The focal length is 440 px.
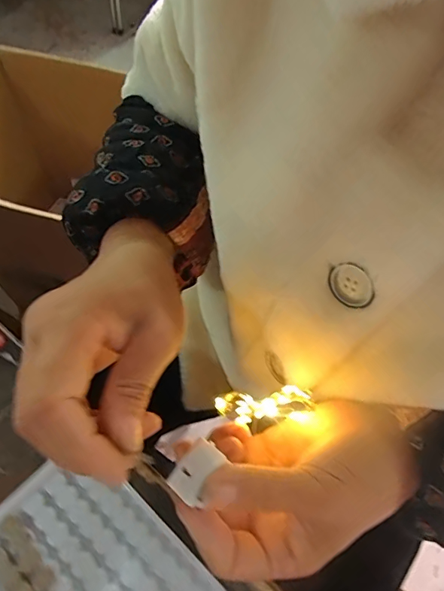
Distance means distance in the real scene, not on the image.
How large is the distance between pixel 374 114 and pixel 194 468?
6.85 inches

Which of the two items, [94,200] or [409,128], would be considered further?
[94,200]

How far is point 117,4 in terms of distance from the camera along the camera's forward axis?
63.46 inches

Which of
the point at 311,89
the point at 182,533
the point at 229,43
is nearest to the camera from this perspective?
the point at 311,89

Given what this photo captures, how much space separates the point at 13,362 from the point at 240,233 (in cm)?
19.9

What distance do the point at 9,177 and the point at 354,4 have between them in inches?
36.37

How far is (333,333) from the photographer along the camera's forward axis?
23.5 cm

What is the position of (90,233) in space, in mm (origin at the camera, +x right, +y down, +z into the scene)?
(-83, -39, 275)

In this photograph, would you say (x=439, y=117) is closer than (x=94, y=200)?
Yes

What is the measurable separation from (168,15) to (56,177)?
0.810 m

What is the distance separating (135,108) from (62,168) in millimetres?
754

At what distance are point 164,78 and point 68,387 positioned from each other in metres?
0.237

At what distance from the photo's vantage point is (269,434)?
0.875 feet

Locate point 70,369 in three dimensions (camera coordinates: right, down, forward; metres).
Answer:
(-0.060, 0.029, 0.172)

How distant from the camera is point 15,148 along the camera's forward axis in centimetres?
89.5

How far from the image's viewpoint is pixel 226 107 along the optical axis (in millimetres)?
230

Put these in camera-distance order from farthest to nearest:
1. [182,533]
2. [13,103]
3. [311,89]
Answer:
[13,103] > [182,533] > [311,89]

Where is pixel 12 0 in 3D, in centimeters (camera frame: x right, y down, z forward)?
(-82.3, -116.0, 170.9)

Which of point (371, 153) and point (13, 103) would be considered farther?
point (13, 103)

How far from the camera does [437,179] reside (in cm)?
16.9

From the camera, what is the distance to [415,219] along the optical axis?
0.176m

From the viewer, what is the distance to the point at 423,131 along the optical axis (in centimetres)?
17.0

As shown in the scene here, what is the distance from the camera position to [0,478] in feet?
0.949
